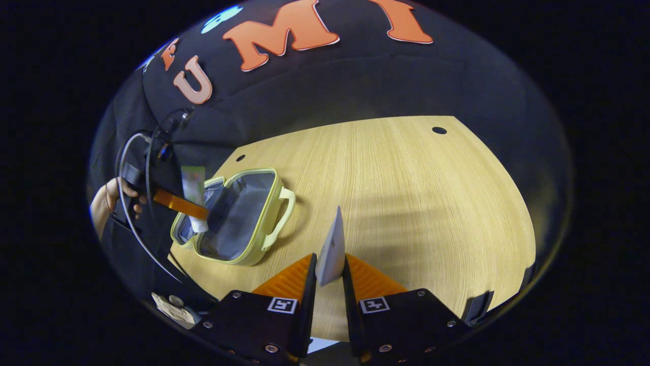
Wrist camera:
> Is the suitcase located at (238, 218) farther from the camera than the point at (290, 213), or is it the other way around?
suitcase located at (238, 218)
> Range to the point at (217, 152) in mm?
733
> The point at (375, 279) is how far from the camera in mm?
95
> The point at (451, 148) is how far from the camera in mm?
372
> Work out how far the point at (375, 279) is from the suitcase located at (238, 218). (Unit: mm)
397
